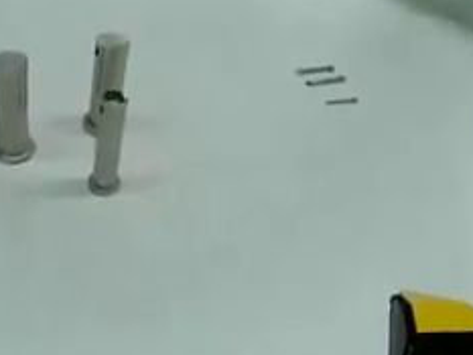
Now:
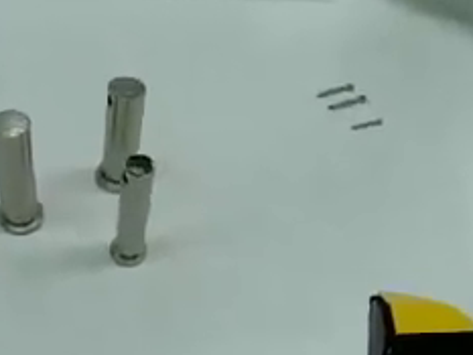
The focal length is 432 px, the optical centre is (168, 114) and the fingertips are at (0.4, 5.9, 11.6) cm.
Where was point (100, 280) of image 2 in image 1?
[78, 206]
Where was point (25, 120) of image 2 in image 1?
[23, 59]
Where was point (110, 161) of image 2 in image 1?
[95, 106]
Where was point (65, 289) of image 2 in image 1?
[47, 211]
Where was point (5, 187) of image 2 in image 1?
[1, 122]
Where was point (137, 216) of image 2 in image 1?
[112, 145]
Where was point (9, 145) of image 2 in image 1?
[7, 82]
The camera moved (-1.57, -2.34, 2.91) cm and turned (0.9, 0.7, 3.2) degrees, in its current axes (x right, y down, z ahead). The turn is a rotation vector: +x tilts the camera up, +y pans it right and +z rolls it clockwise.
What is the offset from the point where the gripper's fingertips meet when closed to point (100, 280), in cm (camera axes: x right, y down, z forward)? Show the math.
Match in image 1: (78, 206)
Lens distortion: too large to triangulate
Estimated depth ~ 19.5 cm
Right of the camera ~ -3.3 cm
Down from the camera ~ 8.0 cm
Offset = (right, down, depth) - fingertips = (-3.3, 8.0, 19.5) - (0.4, 5.9, 11.6) = (-3.7, 2.1, 7.9) cm
Between the fingers? no
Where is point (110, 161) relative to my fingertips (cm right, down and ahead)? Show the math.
Match in image 1: (95, 106)
Lens distortion: small
With the camera's turn undone = (95, 106) rotated by (-0.9, -0.7, -3.2) degrees = (89, 117)
Parallax in y = 117 - 161 = -44 px
Pixels from centre = 117 - 114 = 3 px
Depth = (focal length * move down - pixels from centre * move ahead) / parallax = (432 * (-2.34) - 3 * 2.91) / (-44) = (-1010.88 - 8.73) / (-44) = -1019.61 / (-44) = 23.2 cm
Right of the camera = (x - centre x) * depth / focal length = (110 - 168) * 23.2 / 432 = -3.1 cm
Down from the camera = (y - centre y) * depth / focal length = (161 - 114) * 23.2 / 432 = 2.5 cm
Offset = (right, down, depth) - fingertips = (-3.1, 2.5, 23.2) - (0.4, 5.9, 11.6) = (-3.5, -3.4, 11.6) cm
Between the fingers? no
